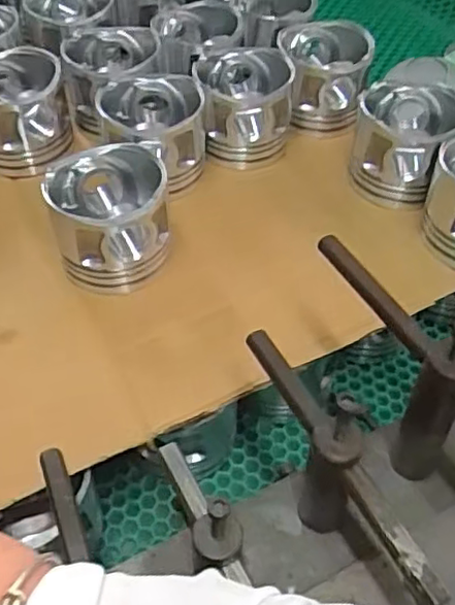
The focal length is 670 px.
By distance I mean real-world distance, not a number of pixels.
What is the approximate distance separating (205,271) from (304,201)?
0.392 ft

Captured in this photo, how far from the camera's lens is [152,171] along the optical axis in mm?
499

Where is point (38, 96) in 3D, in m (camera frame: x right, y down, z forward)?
(-0.154, -0.168, 0.534)

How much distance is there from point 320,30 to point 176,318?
32.3 cm

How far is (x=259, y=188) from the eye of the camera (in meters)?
0.57

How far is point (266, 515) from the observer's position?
1.148ft

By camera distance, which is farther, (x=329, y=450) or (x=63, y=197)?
(x=63, y=197)

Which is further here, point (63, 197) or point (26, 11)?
point (26, 11)

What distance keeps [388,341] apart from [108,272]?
0.23 m

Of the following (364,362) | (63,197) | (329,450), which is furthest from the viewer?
(364,362)

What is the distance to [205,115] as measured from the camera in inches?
21.64

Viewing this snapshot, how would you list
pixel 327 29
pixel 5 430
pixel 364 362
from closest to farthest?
1. pixel 5 430
2. pixel 364 362
3. pixel 327 29

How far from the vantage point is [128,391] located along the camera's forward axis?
1.427ft

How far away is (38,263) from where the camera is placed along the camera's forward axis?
1.673ft

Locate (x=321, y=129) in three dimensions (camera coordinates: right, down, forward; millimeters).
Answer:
(87, -161, 610)

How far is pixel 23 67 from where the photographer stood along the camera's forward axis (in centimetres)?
57.5

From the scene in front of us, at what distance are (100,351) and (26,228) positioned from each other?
0.480 ft

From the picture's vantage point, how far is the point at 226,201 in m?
0.56

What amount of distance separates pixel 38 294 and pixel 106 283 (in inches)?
2.06

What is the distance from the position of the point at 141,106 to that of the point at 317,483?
376 mm

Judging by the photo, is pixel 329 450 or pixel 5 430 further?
pixel 5 430

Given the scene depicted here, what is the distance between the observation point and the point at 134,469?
1.600 feet

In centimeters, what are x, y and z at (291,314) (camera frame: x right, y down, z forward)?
(4.6, 0.9, 47.7)
